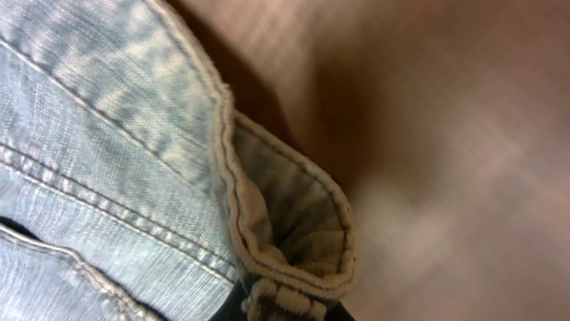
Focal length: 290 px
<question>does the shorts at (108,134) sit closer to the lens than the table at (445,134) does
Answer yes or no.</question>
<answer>No</answer>
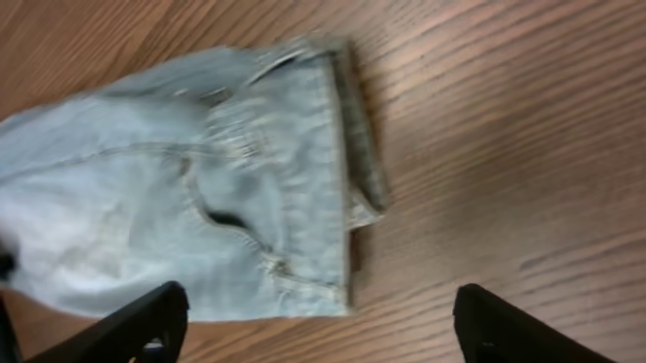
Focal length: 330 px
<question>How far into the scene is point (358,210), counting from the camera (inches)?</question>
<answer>Approximately 9.1 inches</answer>
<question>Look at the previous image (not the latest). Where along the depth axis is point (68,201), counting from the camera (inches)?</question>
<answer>Approximately 4.6 inches</answer>
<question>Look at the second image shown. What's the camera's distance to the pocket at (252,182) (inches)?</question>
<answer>Approximately 9.8 inches</answer>
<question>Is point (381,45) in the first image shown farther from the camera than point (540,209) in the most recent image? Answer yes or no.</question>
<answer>No</answer>
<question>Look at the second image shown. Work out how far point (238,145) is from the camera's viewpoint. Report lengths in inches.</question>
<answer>Approximately 9.6 inches</answer>
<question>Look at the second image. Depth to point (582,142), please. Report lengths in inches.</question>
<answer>Approximately 7.4 inches</answer>
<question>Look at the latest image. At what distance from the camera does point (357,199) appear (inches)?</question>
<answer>Approximately 9.1 inches</answer>
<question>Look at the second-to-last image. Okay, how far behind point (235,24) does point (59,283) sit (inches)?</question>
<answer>Approximately 2.4 inches</answer>
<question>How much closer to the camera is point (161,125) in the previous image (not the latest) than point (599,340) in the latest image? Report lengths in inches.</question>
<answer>4.6 inches</answer>
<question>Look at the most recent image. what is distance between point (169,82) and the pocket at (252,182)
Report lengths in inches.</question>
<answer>Approximately 4.5 inches</answer>
